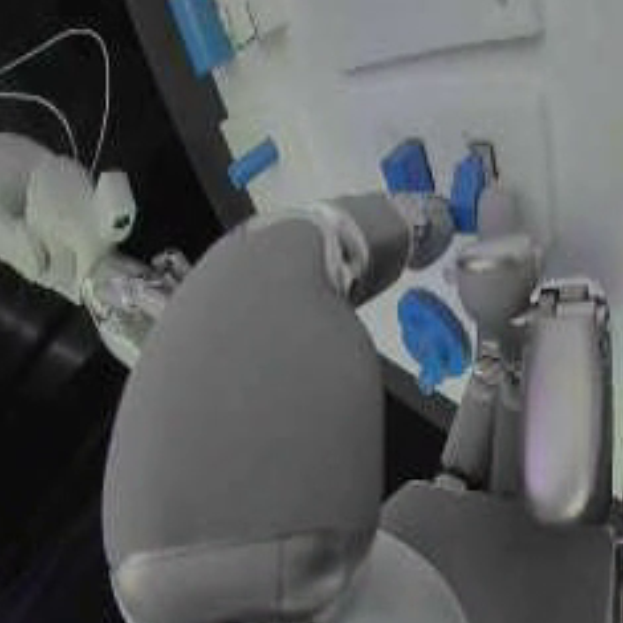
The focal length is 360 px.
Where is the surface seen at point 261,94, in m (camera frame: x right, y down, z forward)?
(-0.044, -0.128, 0.256)

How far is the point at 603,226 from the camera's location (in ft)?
0.32

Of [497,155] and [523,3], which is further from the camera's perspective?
[497,155]

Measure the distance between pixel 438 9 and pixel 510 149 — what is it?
0.05 meters

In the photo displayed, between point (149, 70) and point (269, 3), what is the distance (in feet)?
1.48

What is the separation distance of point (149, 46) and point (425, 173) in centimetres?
51.8

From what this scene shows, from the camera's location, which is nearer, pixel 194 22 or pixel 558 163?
pixel 558 163

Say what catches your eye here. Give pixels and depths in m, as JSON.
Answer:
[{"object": "blue blocks", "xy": [470, 192], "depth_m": 0.119}]

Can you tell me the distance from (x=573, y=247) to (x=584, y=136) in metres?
0.04

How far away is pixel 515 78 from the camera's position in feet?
0.32

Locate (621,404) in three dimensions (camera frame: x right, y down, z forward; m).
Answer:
(0.144, 0.040, 0.127)

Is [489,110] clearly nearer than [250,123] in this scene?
Yes

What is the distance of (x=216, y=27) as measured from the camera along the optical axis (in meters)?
0.24

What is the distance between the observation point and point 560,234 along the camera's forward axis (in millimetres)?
114

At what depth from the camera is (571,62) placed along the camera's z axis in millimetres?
78

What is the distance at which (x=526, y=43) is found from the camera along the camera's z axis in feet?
0.29

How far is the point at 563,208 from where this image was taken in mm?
108

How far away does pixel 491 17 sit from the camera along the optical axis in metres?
0.09
